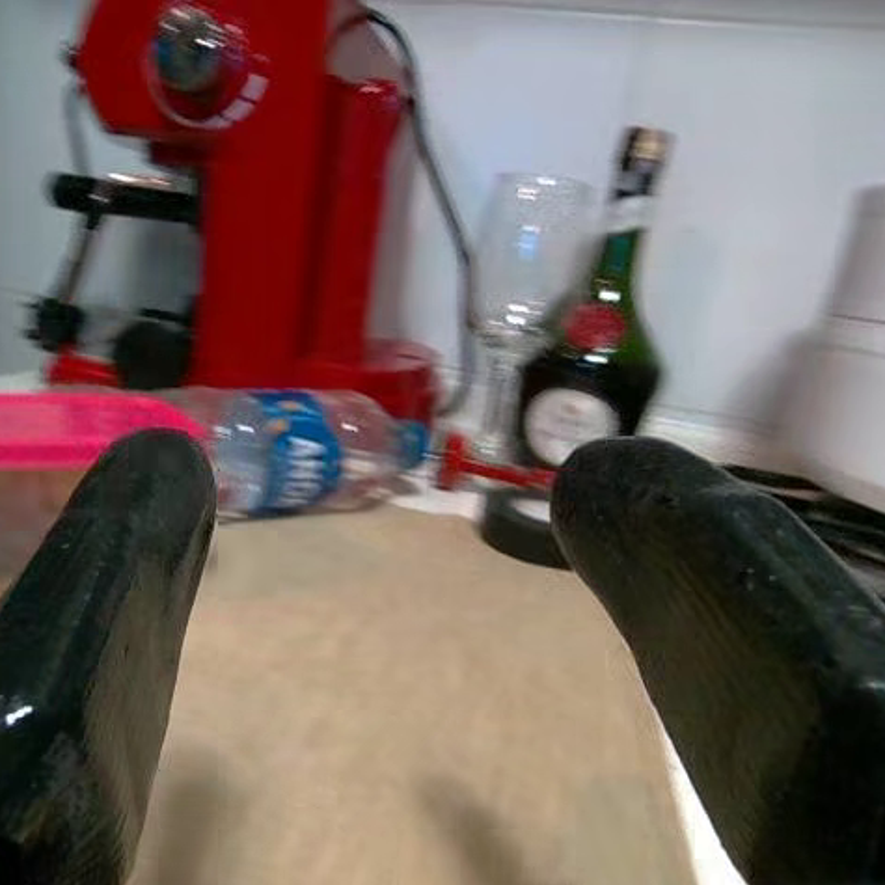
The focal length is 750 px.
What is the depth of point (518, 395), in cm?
54.6
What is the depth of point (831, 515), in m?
0.455
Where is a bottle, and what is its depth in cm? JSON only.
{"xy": [289, 451], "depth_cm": 37.4}
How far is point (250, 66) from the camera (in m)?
0.439
